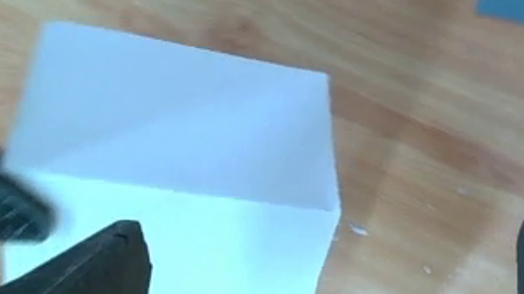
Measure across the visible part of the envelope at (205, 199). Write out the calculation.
Physical span ≈ 10.6 cm
Endpoints: (4, 158), (336, 227)
Apparent span = √((336 − 4)² + (227 − 158)²) = 339 px
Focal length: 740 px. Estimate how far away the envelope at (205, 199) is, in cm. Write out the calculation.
Depth = focal length × physical span / apparent span = 740 × 10.6 / 339 = 23.1 cm
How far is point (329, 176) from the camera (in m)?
0.25
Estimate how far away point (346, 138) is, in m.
0.37
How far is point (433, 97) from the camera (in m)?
0.35
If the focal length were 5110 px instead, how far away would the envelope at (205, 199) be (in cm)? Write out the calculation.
Depth = focal length × physical span / apparent span = 5110 × 10.6 / 339 = 159.8 cm
